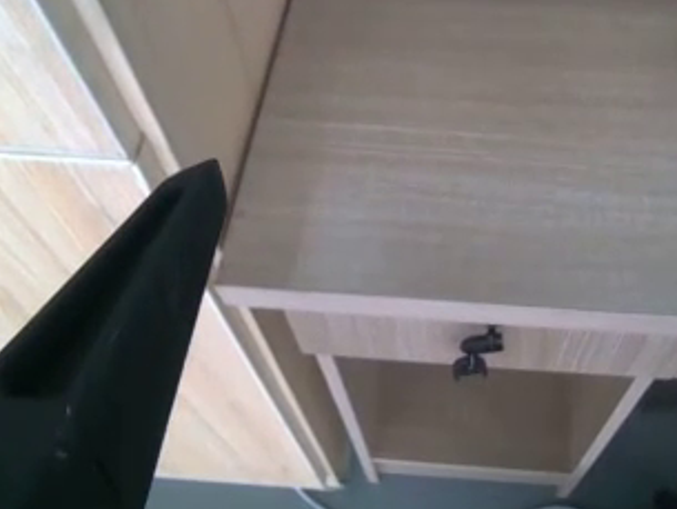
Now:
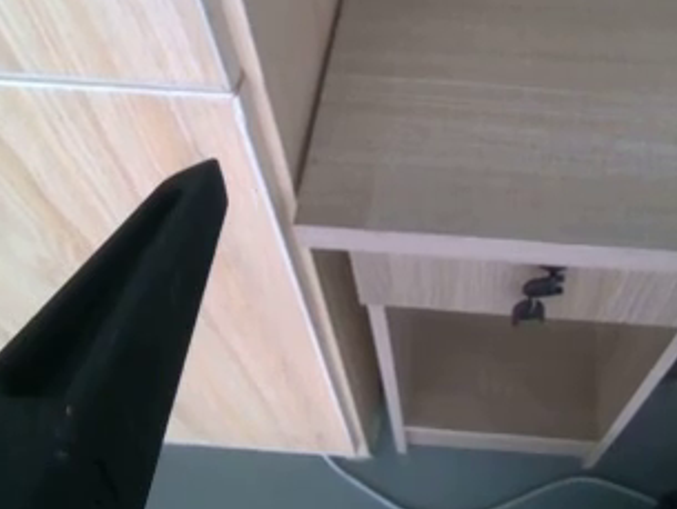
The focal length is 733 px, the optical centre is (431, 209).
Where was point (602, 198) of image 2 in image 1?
[540, 254]
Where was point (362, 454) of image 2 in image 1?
[332, 485]
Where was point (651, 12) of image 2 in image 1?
[601, 49]
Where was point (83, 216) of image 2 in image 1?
[2, 273]
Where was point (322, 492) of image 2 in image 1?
out of view
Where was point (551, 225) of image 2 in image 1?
[485, 284]
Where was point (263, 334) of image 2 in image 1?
[207, 381]
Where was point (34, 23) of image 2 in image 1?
out of view
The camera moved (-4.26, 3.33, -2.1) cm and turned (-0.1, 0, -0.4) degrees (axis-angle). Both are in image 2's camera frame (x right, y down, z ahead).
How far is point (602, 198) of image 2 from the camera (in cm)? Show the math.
Match in image 1: (540, 254)
Lens distortion: small
With the camera's turn undone = (540, 254) rotated by (0.1, 0, 0.4) degrees = (540, 253)
Shift in x = 540 - 602 = -62 px
Pixels from centre = 540 - 431 = 109 px
Depth = (focal length * move right - pixels from centre * move ahead) / shift = (733 * (-4.26) - 109 * (-2.1)) / (-62) = (-3122.58 - (-228.9)) / (-62) = -2893.68 / (-62) = 46.7 cm
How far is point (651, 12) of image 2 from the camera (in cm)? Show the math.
Match in image 1: (601, 49)
Lens distortion: small
With the camera's turn undone = (601, 49) rotated by (0.1, 0, 0.4) degrees = (602, 49)
Shift in x = 602 - 651 = -49 px
Pixels from centre = 602 - 431 = 171 px
Depth = (focal length * move right - pixels from centre * move ahead) / shift = (733 * (-4.26) - 171 * (-2.1)) / (-49) = (-3122.58 - (-359.1)) / (-49) = -2763.48 / (-49) = 56.4 cm
